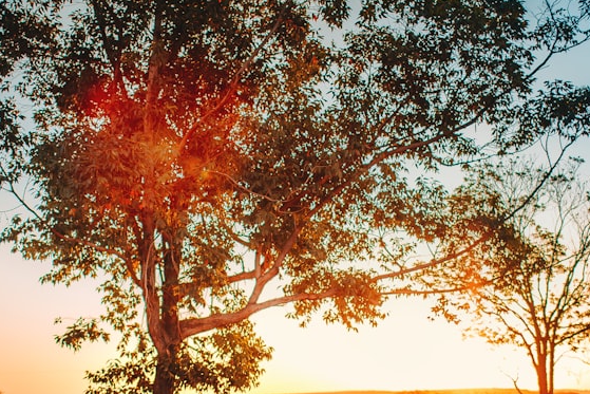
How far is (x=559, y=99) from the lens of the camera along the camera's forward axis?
71.1 feet

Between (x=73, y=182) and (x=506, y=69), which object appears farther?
(x=506, y=69)

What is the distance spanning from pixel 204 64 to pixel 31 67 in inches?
200

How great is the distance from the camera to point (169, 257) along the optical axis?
21.1m

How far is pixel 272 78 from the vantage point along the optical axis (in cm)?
2156

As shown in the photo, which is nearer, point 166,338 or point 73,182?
point 73,182

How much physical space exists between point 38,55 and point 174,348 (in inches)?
354

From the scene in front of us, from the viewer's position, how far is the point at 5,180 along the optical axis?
19752mm

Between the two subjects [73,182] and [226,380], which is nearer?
[73,182]

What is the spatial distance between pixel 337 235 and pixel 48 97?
9.03 metres

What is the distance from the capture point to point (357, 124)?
20956 millimetres

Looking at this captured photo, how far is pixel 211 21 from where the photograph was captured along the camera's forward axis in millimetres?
20090

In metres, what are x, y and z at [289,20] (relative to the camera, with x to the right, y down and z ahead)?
(-0.14, -4.87, 21.33)

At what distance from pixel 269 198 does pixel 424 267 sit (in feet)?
17.6

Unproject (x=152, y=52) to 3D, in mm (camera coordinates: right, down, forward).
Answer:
(-3622, -3665, 19573)

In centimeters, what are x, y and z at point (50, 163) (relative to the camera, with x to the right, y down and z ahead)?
(-581, -79, 1814)

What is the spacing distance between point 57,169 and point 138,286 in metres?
4.87

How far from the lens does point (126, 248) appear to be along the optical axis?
20.3m

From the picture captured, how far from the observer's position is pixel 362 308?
70.9 ft

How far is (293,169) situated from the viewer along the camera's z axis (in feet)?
66.7

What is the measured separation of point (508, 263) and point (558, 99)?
4.91 m
